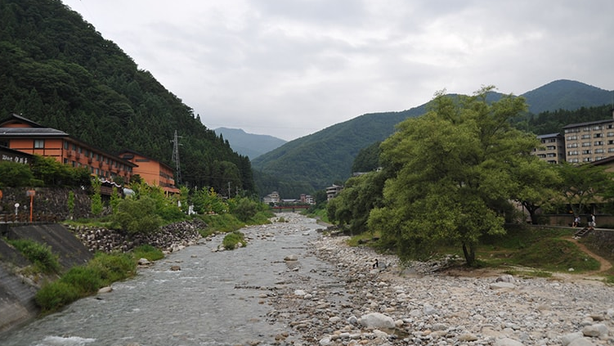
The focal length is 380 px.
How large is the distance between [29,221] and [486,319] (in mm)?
28368

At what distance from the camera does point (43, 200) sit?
36.5m

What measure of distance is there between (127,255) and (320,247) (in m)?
24.5

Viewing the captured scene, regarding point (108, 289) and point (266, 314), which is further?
point (108, 289)

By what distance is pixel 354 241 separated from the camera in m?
47.5

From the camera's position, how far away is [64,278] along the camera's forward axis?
804 inches

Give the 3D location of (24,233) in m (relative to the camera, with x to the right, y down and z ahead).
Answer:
(-17.00, 3.64, 22.91)

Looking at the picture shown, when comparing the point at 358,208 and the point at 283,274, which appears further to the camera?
the point at 358,208

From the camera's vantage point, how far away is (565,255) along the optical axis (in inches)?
935

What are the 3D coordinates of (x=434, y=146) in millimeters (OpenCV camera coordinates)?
(7644, -1614, 23115)

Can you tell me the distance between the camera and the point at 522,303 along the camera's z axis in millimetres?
15736

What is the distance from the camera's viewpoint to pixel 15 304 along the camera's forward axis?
15.8 m

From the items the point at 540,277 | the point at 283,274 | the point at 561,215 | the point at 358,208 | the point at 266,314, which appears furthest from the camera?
the point at 358,208

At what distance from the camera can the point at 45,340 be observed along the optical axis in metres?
13.7

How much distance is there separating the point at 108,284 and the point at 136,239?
16282 mm

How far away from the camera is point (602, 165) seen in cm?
3416

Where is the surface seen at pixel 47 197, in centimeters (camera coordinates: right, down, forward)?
(-2536, 240, 3734)

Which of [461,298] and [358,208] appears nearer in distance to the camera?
[461,298]

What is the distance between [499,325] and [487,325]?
0.39 m

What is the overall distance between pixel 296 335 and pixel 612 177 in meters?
28.7

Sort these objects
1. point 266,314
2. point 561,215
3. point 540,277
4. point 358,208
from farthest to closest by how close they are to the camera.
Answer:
1. point 358,208
2. point 561,215
3. point 540,277
4. point 266,314

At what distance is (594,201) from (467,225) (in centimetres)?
1885

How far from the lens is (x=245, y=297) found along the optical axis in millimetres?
21041
